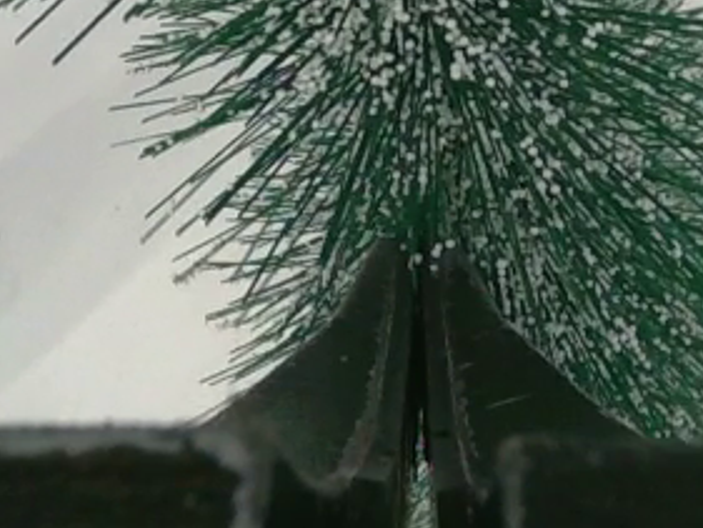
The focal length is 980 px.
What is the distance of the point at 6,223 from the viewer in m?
0.462

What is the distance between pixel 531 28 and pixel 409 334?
0.058 m

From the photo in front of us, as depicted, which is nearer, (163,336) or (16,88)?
(163,336)

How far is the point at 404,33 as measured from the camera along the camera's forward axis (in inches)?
5.55

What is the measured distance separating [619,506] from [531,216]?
0.123 meters

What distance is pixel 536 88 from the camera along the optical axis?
14.6cm

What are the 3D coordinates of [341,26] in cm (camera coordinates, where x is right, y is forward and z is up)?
(-0.1, 14.3, 3.5)

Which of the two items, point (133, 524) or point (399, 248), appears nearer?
point (133, 524)

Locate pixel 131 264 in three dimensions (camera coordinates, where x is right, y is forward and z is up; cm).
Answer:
(-9.5, 43.9, 0.1)

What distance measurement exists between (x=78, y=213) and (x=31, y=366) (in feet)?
0.236

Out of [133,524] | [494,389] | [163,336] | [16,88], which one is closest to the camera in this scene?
[133,524]

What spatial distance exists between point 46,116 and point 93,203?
2.40 inches

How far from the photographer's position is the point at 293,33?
0.478ft

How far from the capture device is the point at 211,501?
3.5 centimetres

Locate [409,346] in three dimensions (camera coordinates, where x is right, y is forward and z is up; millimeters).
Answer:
(6, 108, -9)

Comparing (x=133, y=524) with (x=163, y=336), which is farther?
(x=163, y=336)

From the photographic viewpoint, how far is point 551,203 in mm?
153

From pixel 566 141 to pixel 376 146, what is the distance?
1.17 inches

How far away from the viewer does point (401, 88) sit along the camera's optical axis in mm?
145

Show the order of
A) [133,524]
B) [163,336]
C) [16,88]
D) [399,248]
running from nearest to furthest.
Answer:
[133,524], [399,248], [163,336], [16,88]

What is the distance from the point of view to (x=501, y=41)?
0.142 metres

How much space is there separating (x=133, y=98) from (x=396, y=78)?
35.5 centimetres

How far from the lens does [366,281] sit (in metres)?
0.125
